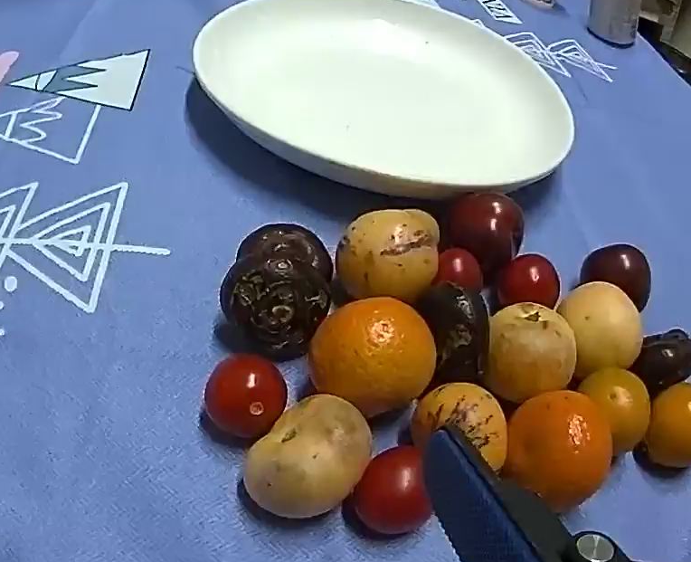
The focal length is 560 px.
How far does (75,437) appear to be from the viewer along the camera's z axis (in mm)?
187

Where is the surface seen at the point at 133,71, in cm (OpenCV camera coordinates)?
(-15.0, -15.5, 36.6)

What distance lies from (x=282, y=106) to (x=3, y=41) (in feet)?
0.904

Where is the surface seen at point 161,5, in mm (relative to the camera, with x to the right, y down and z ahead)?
(-160, -260, 456)

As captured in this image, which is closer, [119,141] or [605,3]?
[119,141]

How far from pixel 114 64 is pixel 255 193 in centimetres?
18.4

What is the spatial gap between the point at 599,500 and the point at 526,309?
0.090m

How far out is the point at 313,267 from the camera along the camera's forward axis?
224 mm

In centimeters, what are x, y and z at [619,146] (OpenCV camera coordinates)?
(23.1, -10.5, 41.1)

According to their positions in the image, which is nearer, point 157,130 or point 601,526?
point 601,526

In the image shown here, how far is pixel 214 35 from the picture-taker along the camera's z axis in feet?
1.156

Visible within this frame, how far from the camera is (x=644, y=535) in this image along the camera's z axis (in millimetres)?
200

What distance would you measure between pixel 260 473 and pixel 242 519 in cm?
2.6

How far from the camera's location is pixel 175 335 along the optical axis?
0.228 metres

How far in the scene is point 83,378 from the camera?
205mm

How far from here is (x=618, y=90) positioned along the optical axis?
0.490 meters

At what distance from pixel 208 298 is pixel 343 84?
0.677 ft

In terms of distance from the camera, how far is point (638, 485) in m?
0.217

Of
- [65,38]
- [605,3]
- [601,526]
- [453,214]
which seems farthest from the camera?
[605,3]

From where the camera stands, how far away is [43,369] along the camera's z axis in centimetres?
20.3

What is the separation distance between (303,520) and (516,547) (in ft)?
0.399

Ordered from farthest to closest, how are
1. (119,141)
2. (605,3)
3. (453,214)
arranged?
(605,3) → (119,141) → (453,214)

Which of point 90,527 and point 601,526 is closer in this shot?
point 90,527
